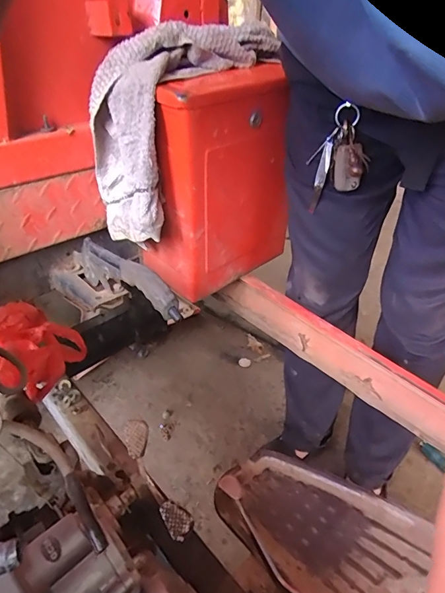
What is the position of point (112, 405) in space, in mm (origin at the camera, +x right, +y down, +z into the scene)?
(-309, 305, 1104)

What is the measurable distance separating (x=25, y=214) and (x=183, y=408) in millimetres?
668

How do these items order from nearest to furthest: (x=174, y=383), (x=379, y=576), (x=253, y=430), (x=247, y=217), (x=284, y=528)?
(x=379, y=576) → (x=284, y=528) → (x=247, y=217) → (x=253, y=430) → (x=174, y=383)

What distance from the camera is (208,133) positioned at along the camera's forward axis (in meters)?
0.56

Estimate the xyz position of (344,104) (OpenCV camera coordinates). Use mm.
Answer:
(170, -268, 547)

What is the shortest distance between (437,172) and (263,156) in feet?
0.88

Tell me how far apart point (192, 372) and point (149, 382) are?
130 millimetres

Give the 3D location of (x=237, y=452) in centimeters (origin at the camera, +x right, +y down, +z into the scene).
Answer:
(3.7, 38.4, 96.6)

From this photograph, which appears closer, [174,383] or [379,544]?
[379,544]

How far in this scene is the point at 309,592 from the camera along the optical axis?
48.7 centimetres

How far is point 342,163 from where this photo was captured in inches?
22.36

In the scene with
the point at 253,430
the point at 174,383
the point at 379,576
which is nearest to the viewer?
the point at 379,576

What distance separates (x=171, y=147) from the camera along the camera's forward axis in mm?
568

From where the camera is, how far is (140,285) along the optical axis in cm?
52.9

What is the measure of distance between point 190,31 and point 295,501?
2.374 ft

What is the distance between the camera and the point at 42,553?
0.942 feet

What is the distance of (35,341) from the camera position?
0.63 m

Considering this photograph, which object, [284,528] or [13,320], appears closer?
[284,528]

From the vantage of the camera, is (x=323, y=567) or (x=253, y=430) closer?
(x=323, y=567)

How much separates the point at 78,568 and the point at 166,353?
3.203ft

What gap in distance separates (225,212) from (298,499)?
46.0cm

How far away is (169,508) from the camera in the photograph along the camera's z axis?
1.311 feet

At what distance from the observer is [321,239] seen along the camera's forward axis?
66.3 cm
